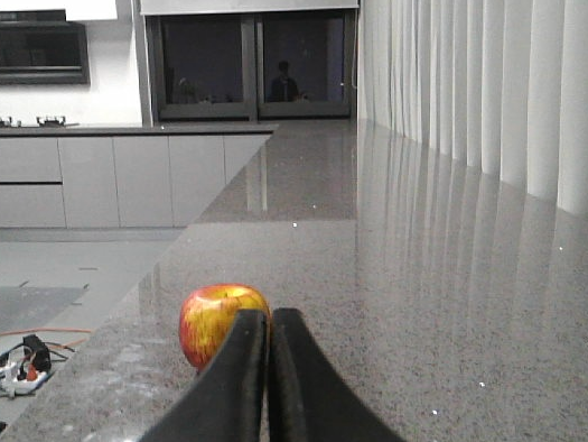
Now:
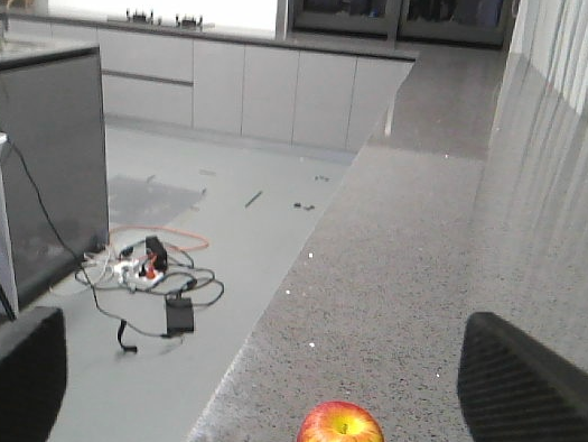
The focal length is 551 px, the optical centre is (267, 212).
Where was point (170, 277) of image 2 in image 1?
[55, 371]
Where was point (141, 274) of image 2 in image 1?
[20, 377]
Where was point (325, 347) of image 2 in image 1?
hidden
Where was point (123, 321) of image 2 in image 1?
[2, 424]
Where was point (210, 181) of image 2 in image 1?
[91, 276]
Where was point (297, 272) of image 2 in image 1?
[176, 251]
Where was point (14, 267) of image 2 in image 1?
out of view
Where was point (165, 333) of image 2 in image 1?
hidden
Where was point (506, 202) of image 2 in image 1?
[368, 191]
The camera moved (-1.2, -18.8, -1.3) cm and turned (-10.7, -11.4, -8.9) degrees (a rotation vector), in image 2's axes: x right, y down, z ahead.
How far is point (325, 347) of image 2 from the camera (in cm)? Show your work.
Same point in image 1: hidden, so can't triangulate
Depth by eye ~ 64.5 cm
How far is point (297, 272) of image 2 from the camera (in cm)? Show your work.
Same point in image 1: (176, 251)
Lens distortion: small
With the camera's turn undone = (176, 251) rotated by (10.7, 11.4, 8.9) degrees = (289, 142)
Disparity in y = 142 - 272 = -130 px
Pixels from centre = 142 - 212 = -70 px
Depth = (focal length * move down - pixels from centre * move ahead) / disparity = (551 * (-18.8) - (-70) * (-1.3)) / (-130) = (-10358.8 - 91) / (-130) = -10449.8 / (-130) = 80.4 cm
